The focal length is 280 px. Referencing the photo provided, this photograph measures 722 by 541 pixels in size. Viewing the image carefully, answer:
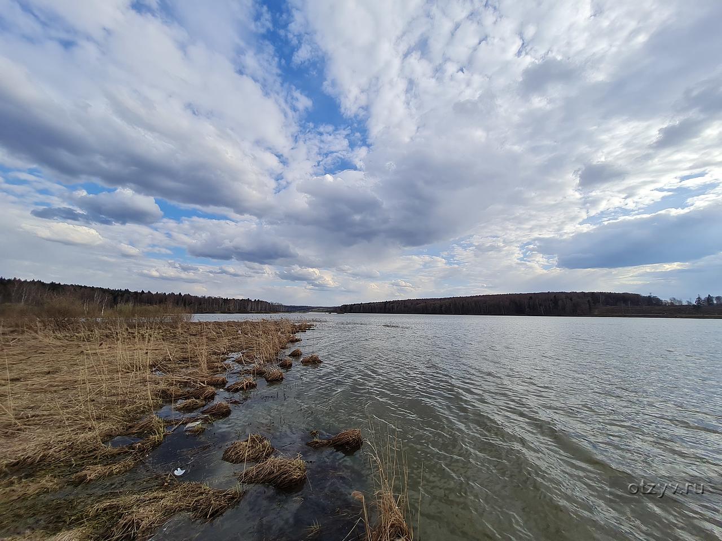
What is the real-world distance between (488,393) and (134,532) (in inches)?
551

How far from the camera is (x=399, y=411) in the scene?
1163 cm

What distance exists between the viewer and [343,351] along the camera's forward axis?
2692cm

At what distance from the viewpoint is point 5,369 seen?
1395 centimetres

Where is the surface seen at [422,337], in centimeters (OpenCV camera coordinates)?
(875, 955, 4038)

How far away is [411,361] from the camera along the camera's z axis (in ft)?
73.8

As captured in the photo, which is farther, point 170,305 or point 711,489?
point 170,305

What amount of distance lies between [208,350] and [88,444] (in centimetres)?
1573

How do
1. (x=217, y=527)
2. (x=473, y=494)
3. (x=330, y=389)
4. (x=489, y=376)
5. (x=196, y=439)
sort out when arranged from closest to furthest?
(x=217, y=527), (x=473, y=494), (x=196, y=439), (x=330, y=389), (x=489, y=376)

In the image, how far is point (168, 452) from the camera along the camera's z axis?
7.65 meters

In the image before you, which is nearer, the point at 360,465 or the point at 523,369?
the point at 360,465

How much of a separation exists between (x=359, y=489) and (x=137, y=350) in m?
17.2

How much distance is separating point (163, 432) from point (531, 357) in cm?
2634

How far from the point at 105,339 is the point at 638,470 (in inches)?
1265

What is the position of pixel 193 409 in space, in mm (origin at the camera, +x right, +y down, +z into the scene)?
(-6608, 5494, 11164)

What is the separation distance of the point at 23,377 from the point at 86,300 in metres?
29.4

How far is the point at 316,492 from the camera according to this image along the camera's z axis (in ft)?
20.5

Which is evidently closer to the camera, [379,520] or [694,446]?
[379,520]

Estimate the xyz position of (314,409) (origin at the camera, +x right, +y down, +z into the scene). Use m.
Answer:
(-1.91, 5.72, 11.58)

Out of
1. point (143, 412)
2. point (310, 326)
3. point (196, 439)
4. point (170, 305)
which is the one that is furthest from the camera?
point (310, 326)

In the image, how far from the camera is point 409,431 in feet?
32.3

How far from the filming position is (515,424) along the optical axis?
10.5 meters

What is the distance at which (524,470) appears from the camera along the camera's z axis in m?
7.60
